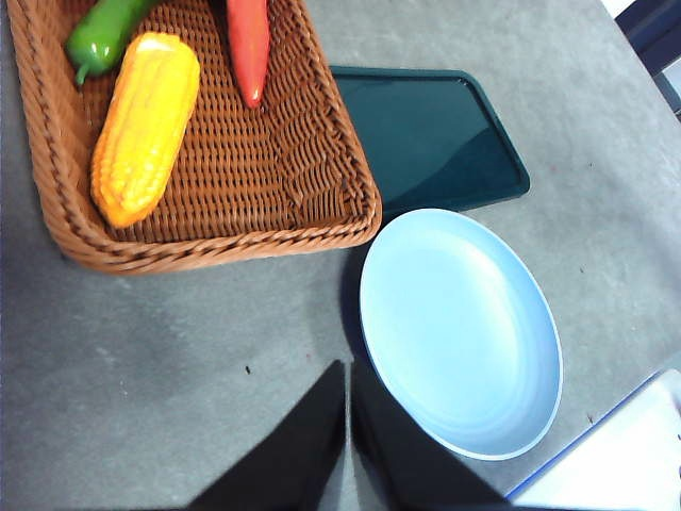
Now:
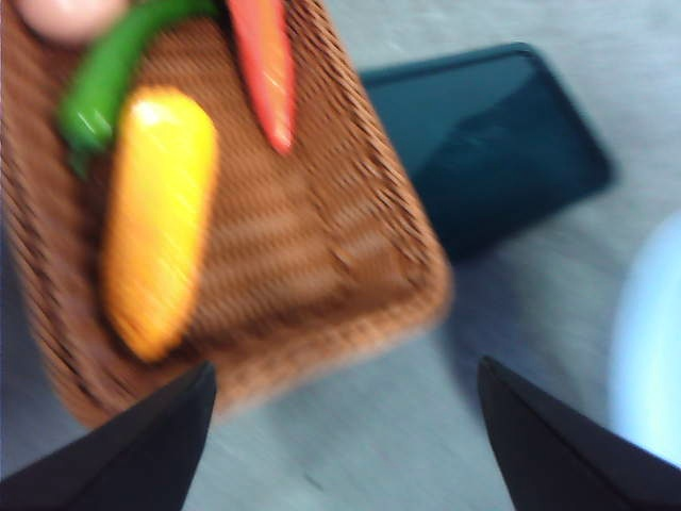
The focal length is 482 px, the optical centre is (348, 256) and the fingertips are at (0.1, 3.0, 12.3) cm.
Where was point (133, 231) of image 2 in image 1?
[123, 126]
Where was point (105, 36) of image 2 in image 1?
out of view
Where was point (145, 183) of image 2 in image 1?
[137, 90]
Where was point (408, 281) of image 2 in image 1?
[348, 214]
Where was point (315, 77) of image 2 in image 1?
[289, 51]
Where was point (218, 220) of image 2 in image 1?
[195, 152]
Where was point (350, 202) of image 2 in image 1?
[306, 151]
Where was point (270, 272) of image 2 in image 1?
[235, 200]
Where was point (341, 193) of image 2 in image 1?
[299, 144]
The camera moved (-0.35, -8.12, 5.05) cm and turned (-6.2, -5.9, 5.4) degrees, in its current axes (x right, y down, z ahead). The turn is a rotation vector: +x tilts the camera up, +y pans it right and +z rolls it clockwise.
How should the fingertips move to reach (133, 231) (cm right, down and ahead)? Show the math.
Match in image 1: (123, 126)
Lens distortion: small
Without the rotation = (123, 126) rotated by (6.2, 5.9, -5.4) degrees = (161, 95)
Disparity in y = 95 - 231 = -136 px
Pixels from centre = 95 - 256 = -161 px
Depth = (focal length * move down - pixels from centre * move ahead) / disparity = (482 * (-8.12) - (-161) * 5.05) / (-136) = (-3913.84 - (-813.05)) / (-136) = -3100.79 / (-136) = 22.8 cm
Right of the camera = (x - centre x) * depth / focal length = (133 - 348) * 22.8 / 482 = -10.2 cm
Down from the camera = (y - centre y) * depth / focal length = (231 - 256) * 22.8 / 482 = -1.2 cm
From the fingertips = (right, down, depth) - fingertips = (-10.2, -1.2, 22.8) - (0.1, 3.0, 12.3) = (-10.3, -4.2, 10.5) cm
Would closing now pinch that exact spot? no
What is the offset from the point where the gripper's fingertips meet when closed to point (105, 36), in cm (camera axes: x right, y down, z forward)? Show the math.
Match in image 1: out of view, so can't triangulate
Depth: about 28.0 cm
Right of the camera = (x - centre x) * depth / focal length = (105 - 348) * 28.0 / 482 = -14.1 cm
Down from the camera = (y - centre y) * depth / focal length = (36 - 256) * 28.0 / 482 = -12.8 cm
From the fingertips = (right, down, depth) - fingertips = (-14.1, -12.8, 28.0) - (0.1, 3.0, 12.3) = (-14.2, -15.8, 15.7) cm
Would closing now pinch that exact spot? no
